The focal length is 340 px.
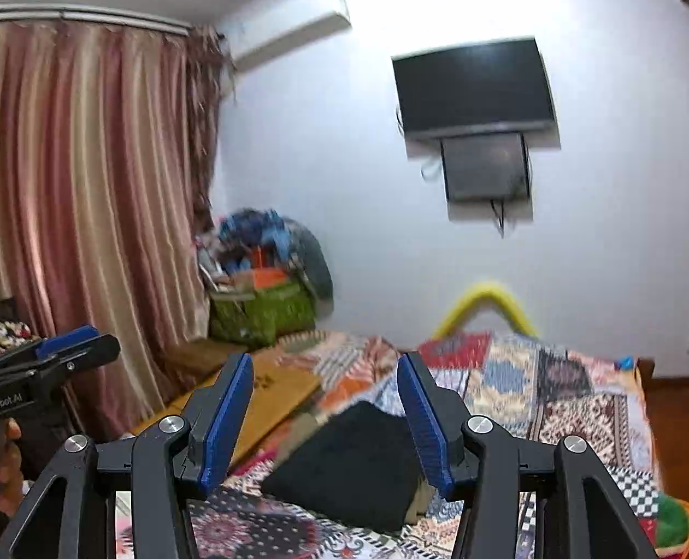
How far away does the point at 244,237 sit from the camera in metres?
1.83

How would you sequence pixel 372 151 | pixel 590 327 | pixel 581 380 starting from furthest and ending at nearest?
1. pixel 372 151
2. pixel 590 327
3. pixel 581 380

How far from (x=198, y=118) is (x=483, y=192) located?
1772mm

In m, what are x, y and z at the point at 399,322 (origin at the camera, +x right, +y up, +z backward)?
(0.296, -0.234, -1.806)

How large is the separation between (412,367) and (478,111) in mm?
1510

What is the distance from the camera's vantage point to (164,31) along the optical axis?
5.180ft

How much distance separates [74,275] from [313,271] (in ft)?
4.16

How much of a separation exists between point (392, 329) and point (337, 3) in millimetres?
1835

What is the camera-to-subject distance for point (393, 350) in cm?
116.6

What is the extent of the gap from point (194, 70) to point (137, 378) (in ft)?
6.46

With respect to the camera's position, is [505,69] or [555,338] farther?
[555,338]

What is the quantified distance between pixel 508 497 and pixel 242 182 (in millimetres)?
2279

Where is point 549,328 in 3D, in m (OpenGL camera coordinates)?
(0.995, -0.234, -1.411)

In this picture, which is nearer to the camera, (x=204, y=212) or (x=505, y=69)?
(x=505, y=69)

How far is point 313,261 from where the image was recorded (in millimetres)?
1846

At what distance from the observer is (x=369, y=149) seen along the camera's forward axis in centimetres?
165.6

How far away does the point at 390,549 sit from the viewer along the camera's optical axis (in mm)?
358

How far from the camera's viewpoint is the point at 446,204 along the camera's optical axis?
153.7cm

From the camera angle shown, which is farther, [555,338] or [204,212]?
[204,212]

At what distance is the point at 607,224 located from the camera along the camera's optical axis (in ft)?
3.82

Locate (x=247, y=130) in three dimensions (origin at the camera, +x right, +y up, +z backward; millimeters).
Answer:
(-627, 980, -2006)

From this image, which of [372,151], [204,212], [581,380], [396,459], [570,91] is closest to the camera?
[396,459]

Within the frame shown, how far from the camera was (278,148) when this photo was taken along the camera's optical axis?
191.8cm
